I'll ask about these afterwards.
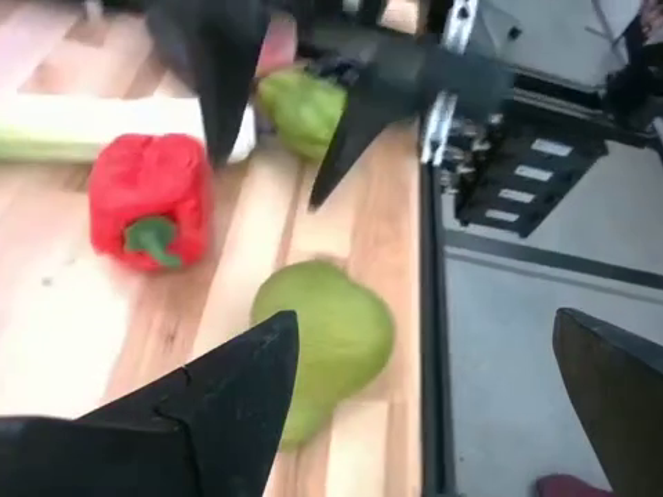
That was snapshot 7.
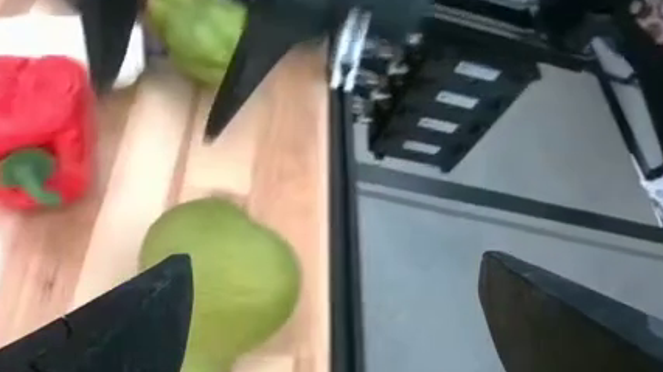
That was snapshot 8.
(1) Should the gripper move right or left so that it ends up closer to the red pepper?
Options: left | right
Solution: left
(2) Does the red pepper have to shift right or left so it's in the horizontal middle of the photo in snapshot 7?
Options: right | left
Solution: right
